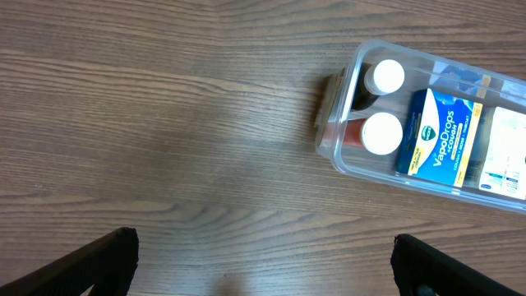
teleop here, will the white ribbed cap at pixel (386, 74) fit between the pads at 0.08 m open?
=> Yes.
